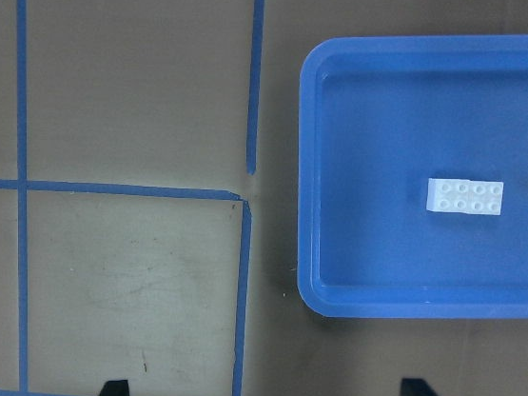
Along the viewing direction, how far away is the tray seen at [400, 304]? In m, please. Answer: 0.438 meters
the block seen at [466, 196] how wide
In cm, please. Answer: 3.3 centimeters
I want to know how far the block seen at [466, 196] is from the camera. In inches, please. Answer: 16.8 inches
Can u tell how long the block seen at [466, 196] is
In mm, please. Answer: 68 millimeters
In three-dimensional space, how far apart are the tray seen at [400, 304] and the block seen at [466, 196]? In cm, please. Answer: 12.3 centimeters
